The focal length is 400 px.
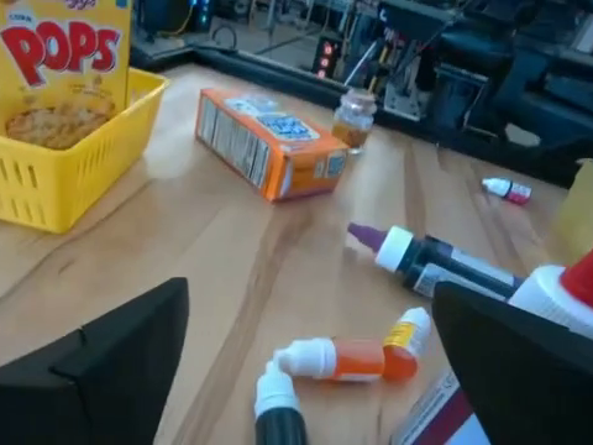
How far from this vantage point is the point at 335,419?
0.546 ft

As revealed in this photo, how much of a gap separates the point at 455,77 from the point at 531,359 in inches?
20.44

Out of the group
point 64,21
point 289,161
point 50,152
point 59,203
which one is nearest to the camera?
point 50,152

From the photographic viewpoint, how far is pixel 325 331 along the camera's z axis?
20.7 centimetres

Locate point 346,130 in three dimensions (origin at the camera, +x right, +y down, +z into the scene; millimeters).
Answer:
(52, -96, 423)

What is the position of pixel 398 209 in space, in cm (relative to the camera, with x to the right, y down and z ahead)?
(8.8, -1.1, 35.1)

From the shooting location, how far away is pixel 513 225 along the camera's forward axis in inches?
15.36

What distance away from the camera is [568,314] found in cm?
10.5

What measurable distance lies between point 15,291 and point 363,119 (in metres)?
0.343

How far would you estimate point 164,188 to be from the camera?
27.7 centimetres

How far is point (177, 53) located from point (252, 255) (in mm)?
401

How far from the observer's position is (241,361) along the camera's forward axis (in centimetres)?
17.7

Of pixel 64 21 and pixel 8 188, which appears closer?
pixel 8 188

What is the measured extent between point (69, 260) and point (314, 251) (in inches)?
5.65

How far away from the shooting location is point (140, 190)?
0.871 feet

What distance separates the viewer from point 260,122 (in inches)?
12.33

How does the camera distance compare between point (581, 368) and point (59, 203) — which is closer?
point (581, 368)

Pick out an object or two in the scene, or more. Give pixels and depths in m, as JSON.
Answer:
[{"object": "small orange bottle", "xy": [353, 359], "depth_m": 0.176}, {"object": "red-capped bottle", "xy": [587, 287], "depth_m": 0.107}]
